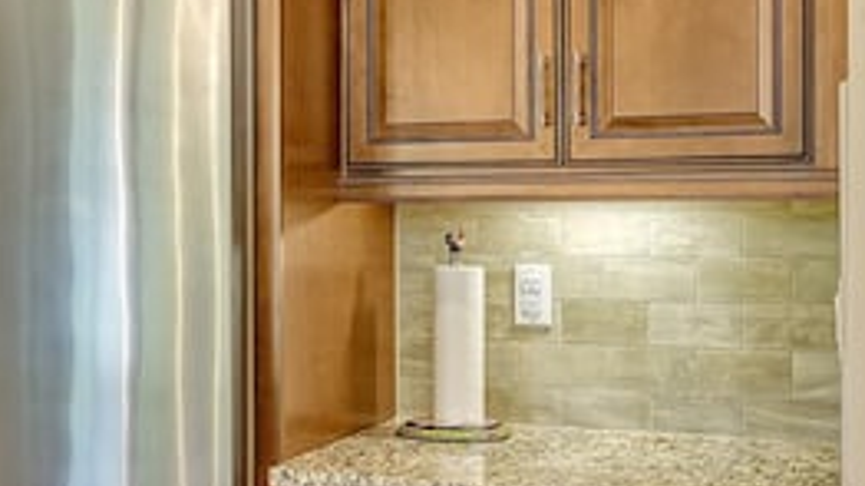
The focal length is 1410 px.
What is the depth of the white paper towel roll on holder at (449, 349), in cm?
247.1
